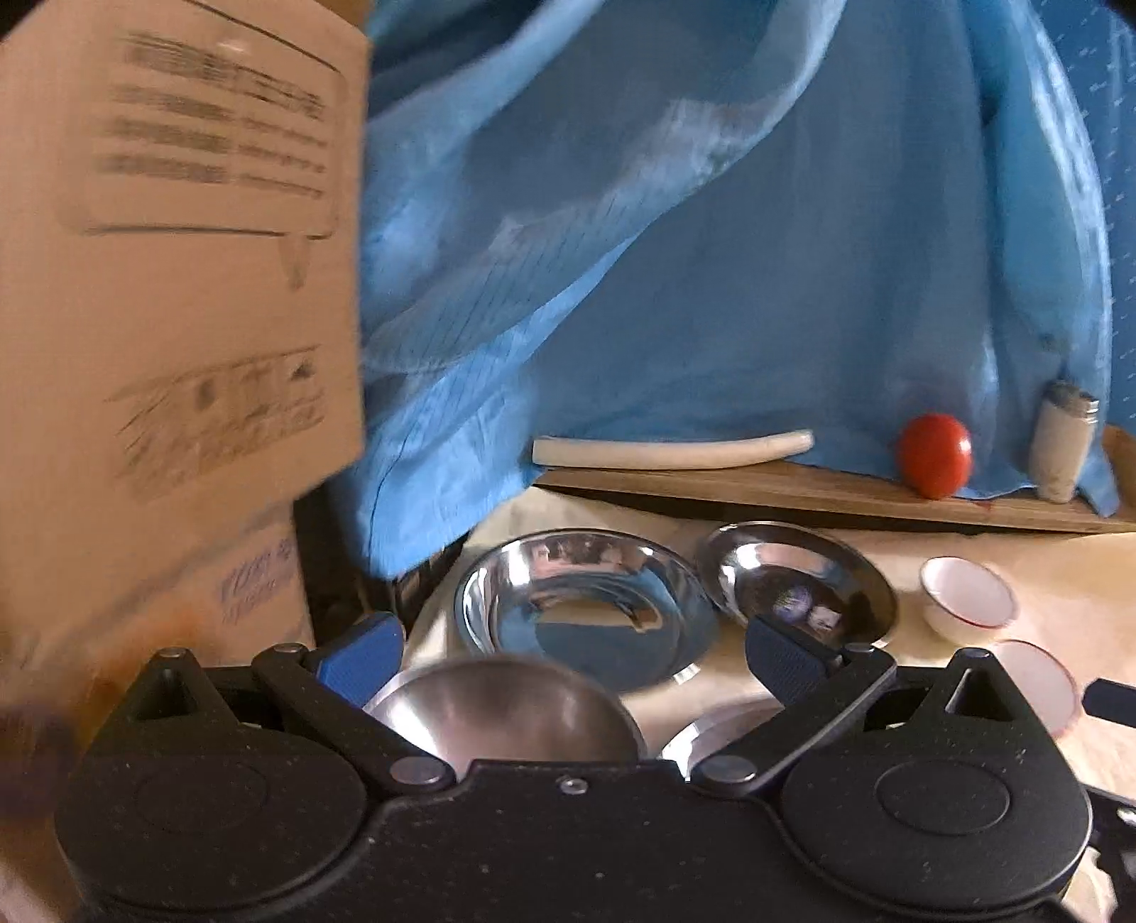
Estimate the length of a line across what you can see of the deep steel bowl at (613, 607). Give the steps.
Real span ≈ 17.4 cm
Edge pixels: (471, 568), (714, 640)
Span in the image = sqrt((714 - 471)^2 + (640 - 568)^2) = 253 px
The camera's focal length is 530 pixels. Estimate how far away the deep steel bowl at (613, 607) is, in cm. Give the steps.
Depth = focal length * real span / span in the image = 530 * 17.4 / 253 = 36.5 cm
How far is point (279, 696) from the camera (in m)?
0.074
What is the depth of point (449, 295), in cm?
26.0
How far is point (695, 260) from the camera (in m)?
0.393
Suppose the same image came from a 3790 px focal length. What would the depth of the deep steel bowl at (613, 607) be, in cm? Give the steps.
Depth = focal length * real span / span in the image = 3790 * 17.4 / 253 = 260.7 cm
